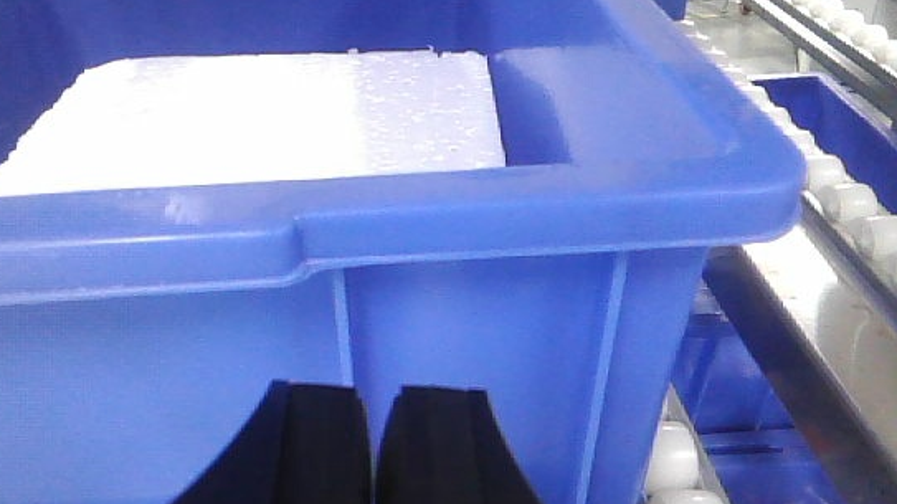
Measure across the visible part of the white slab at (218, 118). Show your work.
Actual size: about 24.5 cm
Opposite edges: (28, 129), (494, 104)
Size in the image = sqrt((494 - 28)^2 + (129 - 104)^2) = 467 px
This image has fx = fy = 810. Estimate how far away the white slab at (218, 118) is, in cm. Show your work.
Distance = focal length * actual size / size in the image = 810 * 24.5 / 467 = 42.5 cm
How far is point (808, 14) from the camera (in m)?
0.726
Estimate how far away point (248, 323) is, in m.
0.197
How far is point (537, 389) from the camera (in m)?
0.224
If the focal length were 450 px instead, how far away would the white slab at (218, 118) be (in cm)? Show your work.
Distance = focal length * actual size / size in the image = 450 * 24.5 / 467 = 23.6 cm
